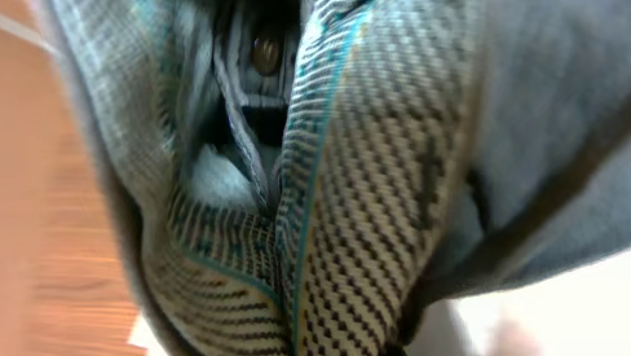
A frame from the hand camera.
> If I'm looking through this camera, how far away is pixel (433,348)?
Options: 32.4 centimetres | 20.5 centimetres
32.4 centimetres
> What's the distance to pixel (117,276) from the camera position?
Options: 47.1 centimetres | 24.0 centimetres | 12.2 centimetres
47.1 centimetres
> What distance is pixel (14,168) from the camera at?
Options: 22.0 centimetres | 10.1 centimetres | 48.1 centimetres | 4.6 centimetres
48.1 centimetres
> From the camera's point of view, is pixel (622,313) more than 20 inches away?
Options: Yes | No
No
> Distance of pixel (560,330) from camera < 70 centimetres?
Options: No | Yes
Yes
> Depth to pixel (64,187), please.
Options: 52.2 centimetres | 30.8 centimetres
52.2 centimetres
